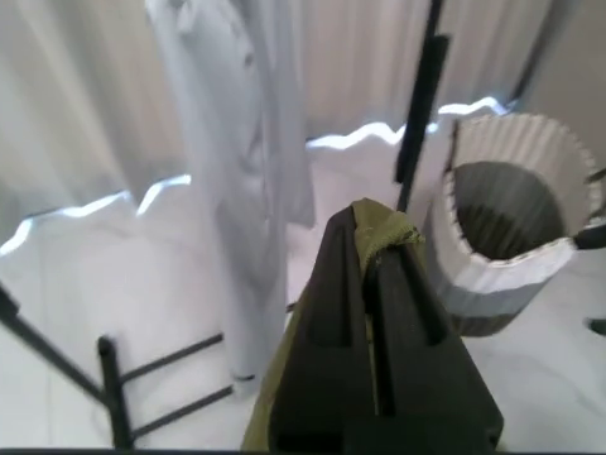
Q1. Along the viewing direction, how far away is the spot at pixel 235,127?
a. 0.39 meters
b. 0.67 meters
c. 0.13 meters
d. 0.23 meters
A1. a

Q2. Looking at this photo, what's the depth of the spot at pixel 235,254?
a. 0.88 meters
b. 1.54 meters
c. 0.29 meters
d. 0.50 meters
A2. d

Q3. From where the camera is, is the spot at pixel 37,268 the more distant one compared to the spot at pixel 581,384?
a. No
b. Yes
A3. b

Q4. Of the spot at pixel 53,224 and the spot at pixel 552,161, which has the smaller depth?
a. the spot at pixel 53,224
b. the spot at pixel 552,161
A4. b

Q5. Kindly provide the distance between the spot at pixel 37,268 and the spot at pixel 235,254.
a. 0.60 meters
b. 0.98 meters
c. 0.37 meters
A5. b

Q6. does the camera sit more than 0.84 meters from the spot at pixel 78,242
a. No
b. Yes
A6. b

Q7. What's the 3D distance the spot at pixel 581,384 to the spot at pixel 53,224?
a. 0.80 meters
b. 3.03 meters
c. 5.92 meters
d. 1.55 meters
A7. d

